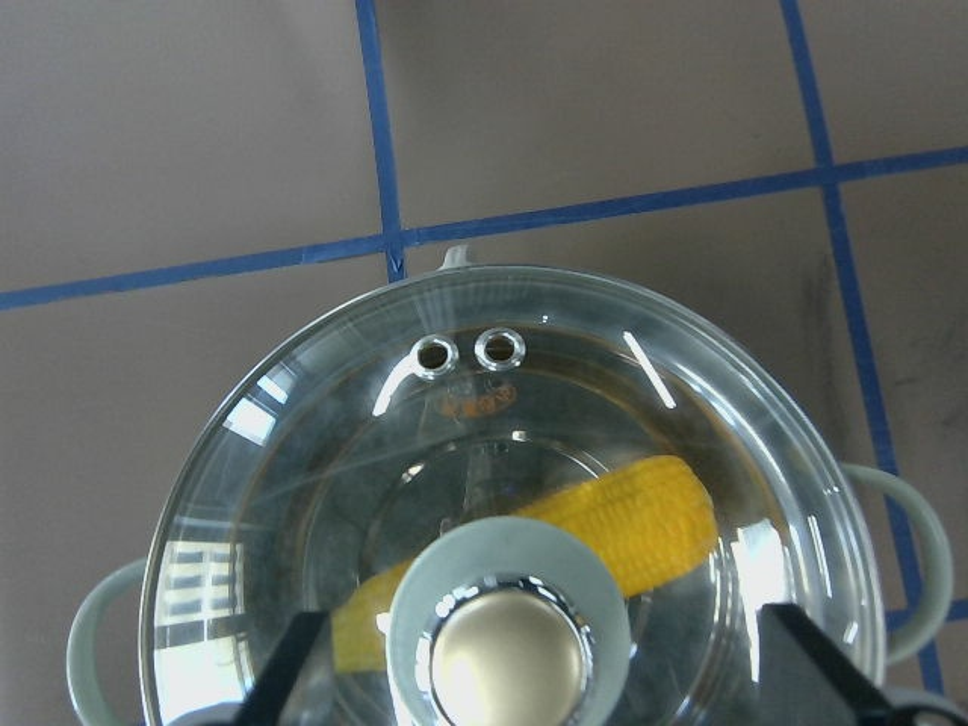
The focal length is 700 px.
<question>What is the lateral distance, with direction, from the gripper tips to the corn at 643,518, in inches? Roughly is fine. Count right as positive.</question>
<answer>2</answer>
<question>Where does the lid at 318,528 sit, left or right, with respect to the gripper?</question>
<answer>left</answer>
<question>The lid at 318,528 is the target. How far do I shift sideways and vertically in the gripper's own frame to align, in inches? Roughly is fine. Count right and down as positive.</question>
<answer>(-3, 1)</answer>
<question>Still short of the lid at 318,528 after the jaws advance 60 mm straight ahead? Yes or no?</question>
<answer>Yes</answer>
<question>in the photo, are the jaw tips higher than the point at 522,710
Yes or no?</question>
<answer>Yes</answer>
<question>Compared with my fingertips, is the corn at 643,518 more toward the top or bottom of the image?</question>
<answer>Top</answer>
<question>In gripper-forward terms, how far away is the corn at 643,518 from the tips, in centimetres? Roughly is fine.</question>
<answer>11</answer>
